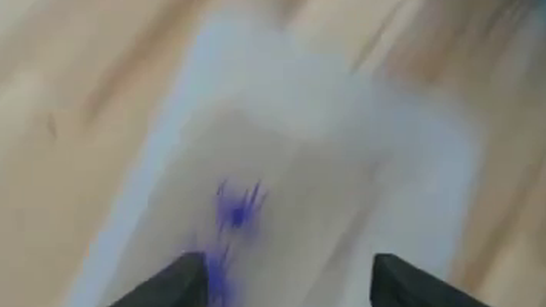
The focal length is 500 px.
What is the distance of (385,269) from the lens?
3.84 inches

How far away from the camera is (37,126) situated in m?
0.225

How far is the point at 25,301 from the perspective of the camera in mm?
202

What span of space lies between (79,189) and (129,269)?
43 mm

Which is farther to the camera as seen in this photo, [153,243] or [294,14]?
[294,14]

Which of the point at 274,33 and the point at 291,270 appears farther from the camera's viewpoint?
the point at 274,33

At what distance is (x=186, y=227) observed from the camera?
0.763ft

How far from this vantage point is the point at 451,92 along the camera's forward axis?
0.310 metres

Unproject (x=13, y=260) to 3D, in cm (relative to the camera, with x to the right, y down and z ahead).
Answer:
(-11.2, 4.6, 20.5)

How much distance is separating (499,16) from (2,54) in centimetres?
29.8

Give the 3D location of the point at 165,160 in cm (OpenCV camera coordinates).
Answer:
(-5.2, 0.4, 23.9)

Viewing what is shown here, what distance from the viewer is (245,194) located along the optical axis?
24.7cm

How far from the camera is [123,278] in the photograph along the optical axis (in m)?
0.216

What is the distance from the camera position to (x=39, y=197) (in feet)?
0.709

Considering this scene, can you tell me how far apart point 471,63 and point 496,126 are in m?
0.042

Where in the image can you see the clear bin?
(371, 175)

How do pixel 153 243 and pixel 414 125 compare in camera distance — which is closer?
pixel 153 243

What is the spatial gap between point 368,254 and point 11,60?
0.199 metres
